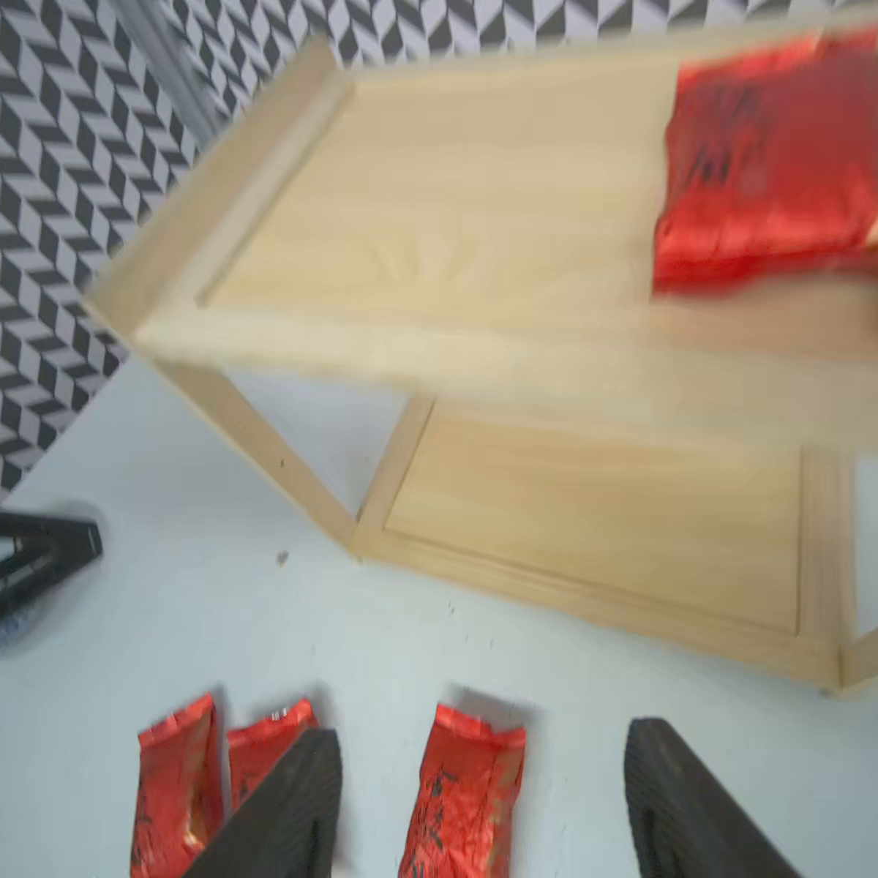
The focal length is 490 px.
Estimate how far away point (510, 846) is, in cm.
25.0
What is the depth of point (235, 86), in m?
0.539
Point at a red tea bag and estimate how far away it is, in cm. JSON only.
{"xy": [471, 766], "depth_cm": 26.1}
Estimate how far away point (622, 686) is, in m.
0.281
